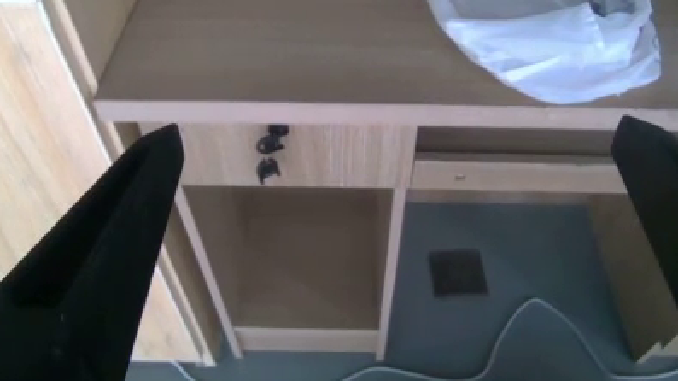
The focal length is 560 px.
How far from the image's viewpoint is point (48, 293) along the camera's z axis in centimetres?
8.8

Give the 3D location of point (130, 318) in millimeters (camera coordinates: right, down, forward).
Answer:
(-39, 24, 106)

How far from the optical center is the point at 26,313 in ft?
0.266

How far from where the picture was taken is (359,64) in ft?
1.845

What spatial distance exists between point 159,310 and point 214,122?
40.5cm

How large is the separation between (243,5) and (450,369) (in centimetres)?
74.5

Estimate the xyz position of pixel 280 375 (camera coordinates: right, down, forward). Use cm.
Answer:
(-10.5, 33.1, 103.1)

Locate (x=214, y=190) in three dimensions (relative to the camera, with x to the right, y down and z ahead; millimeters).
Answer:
(-176, 0, 797)

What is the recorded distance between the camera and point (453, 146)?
61.5 cm

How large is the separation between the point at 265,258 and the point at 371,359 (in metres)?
0.268

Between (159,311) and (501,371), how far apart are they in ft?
2.014

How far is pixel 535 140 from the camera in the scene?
2.019 feet

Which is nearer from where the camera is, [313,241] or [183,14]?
[183,14]

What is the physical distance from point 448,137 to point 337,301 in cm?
47.2

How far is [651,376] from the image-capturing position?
1047 mm

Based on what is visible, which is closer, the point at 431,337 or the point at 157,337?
the point at 157,337

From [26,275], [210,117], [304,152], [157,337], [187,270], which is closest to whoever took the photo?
[26,275]

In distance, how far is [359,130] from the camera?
56.9 cm

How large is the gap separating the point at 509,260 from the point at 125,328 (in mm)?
1136

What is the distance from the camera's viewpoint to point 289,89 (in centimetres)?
53.8

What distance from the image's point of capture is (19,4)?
1.479 feet

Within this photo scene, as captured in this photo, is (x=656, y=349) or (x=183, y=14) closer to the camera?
(x=183, y=14)

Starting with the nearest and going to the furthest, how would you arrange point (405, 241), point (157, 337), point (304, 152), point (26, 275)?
point (26, 275) → point (304, 152) → point (157, 337) → point (405, 241)
